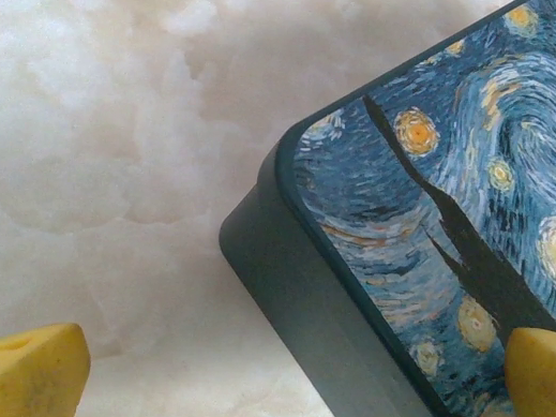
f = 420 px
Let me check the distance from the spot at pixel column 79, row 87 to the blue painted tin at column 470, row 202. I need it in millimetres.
Approximately 139 millimetres.
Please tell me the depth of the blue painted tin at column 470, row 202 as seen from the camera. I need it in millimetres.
The camera is 103 millimetres from the blue painted tin at column 470, row 202.
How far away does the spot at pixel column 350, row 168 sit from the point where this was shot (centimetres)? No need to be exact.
The camera is 10 centimetres from the spot at pixel column 350, row 168.
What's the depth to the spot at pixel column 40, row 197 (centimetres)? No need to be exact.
14 centimetres.
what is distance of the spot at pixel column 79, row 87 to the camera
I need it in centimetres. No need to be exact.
About 16 centimetres.
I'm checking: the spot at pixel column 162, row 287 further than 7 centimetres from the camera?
Yes.
